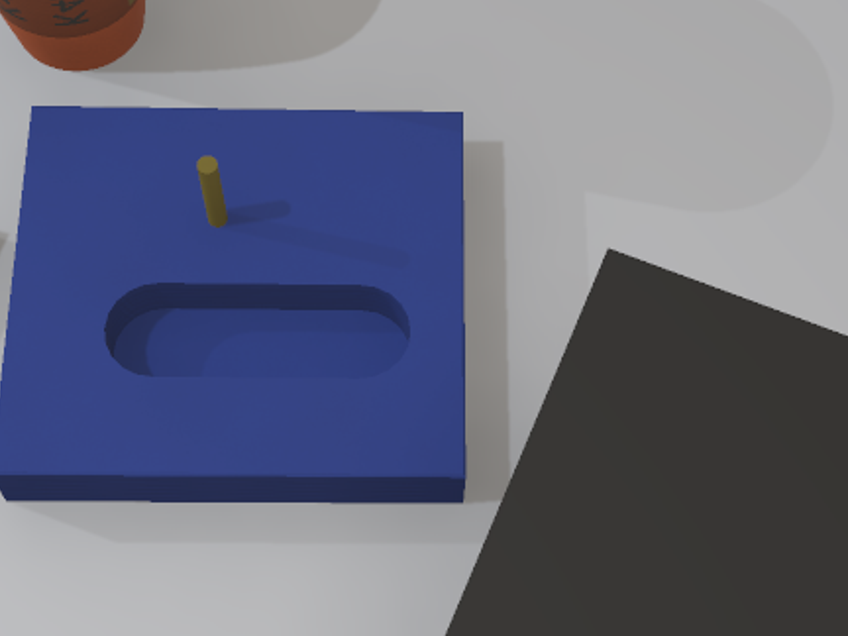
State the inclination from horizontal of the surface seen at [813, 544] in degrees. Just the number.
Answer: 0
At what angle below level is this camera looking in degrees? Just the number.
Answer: 63
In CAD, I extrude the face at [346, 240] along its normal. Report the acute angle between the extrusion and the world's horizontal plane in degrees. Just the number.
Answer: 90
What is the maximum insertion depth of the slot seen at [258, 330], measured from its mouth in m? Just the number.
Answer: 0.01
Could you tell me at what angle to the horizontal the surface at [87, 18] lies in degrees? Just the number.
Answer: 81
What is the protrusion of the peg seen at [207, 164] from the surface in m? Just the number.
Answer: 0.02
